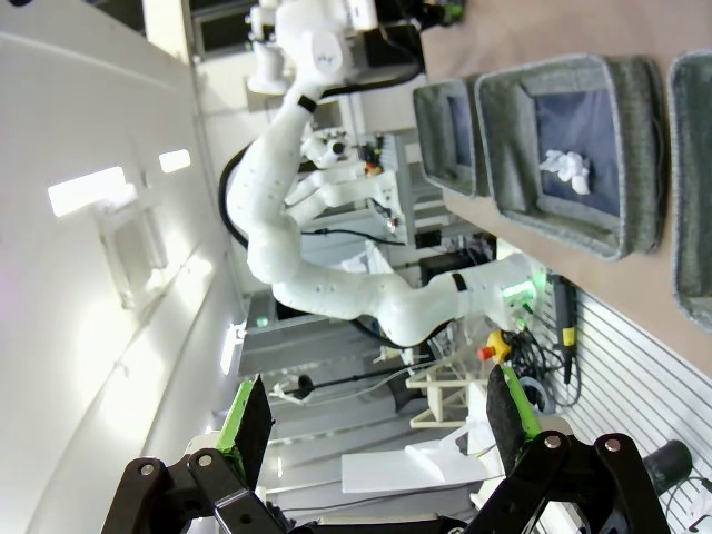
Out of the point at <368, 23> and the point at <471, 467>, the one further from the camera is the point at <471, 467>.
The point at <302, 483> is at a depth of three hundred thirty-eight centimetres.
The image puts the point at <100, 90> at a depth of two hundred sixty-eight centimetres.
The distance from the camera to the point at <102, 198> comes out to two hundred fifty-nine centimetres.
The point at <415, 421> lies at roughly two hundred sixty-six centimetres from the camera.
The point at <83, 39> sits two hundred thirty-six centimetres from the camera.
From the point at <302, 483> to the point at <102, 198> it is two hundred ninety-four centimetres.
